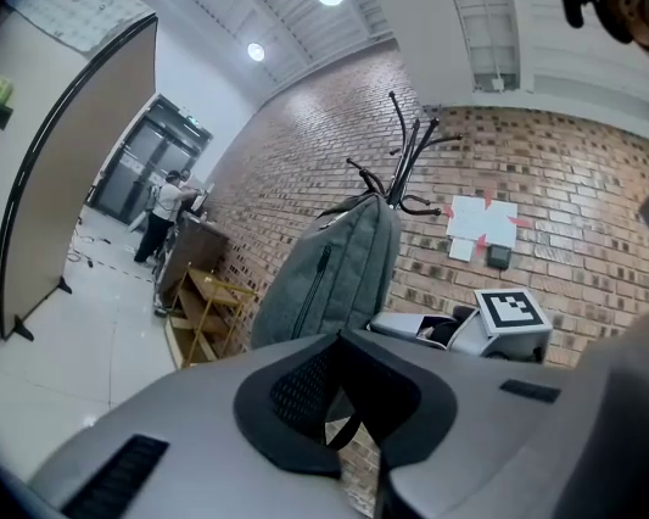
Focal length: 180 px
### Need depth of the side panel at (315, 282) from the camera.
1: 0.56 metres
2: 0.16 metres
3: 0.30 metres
3

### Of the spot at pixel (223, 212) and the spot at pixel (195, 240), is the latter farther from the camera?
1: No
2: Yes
1

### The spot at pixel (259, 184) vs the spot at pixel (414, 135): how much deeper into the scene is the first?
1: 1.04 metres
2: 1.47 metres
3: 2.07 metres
2

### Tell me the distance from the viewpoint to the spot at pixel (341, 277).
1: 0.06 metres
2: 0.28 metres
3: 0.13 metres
2

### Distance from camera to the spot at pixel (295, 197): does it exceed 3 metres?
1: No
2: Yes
1

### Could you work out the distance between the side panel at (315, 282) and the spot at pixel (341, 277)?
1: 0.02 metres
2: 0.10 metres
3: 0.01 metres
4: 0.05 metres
4

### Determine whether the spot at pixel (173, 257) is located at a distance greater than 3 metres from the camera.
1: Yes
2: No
2

